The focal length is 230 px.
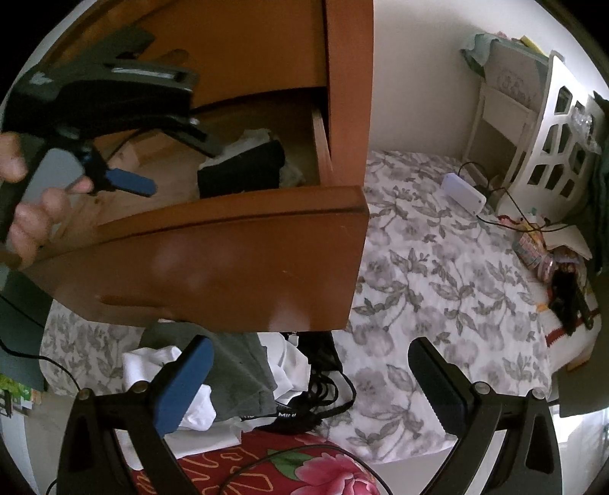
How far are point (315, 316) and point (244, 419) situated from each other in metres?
0.152

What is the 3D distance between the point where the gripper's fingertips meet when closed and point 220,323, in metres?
0.095

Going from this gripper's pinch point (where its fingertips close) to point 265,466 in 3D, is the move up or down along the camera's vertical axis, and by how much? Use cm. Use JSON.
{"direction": "down", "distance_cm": 13.6}

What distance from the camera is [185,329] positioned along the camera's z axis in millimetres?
179

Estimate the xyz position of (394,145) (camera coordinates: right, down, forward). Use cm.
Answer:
(24.9, -35.2, 57.4)

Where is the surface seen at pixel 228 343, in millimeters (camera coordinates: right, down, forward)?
(-76, 72, 206)

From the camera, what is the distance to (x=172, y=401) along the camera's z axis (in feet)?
0.213

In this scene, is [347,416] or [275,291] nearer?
[275,291]

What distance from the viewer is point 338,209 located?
8.9cm

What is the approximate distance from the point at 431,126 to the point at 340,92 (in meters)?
0.503

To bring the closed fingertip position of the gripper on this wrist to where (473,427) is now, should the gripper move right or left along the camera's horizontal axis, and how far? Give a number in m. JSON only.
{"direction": "right", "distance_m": 0.049}

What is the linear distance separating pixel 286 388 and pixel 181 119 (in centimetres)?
26.7

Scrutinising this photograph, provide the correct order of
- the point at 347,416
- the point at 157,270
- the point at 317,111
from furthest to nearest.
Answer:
1. the point at 347,416
2. the point at 317,111
3. the point at 157,270

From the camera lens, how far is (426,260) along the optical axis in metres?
0.374

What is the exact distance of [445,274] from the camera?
356 millimetres

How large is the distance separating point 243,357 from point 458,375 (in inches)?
7.46

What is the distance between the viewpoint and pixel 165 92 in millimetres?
78

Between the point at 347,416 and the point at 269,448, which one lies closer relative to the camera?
the point at 269,448

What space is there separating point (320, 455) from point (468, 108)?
0.826 m

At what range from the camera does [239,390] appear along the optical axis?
18.0cm

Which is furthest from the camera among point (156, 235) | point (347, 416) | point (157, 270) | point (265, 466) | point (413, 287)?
point (413, 287)

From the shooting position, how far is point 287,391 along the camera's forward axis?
0.241 m

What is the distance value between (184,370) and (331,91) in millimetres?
258

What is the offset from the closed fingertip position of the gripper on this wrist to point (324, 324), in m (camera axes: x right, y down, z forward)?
(0.013, 0.010, 0.060)

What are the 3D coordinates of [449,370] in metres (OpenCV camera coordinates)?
(0.055, 0.040, 0.073)

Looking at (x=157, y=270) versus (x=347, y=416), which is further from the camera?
(x=347, y=416)

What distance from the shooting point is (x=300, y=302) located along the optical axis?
15.2cm
